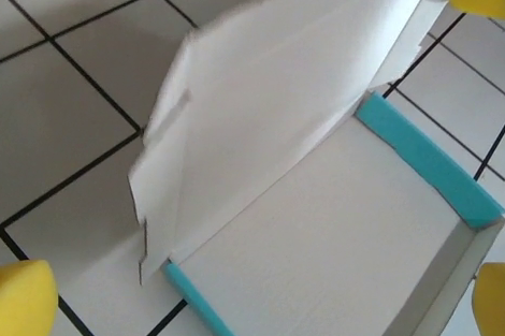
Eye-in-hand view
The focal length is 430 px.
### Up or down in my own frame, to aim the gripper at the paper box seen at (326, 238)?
Down.

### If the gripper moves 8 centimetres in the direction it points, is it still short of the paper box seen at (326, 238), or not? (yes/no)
Yes.

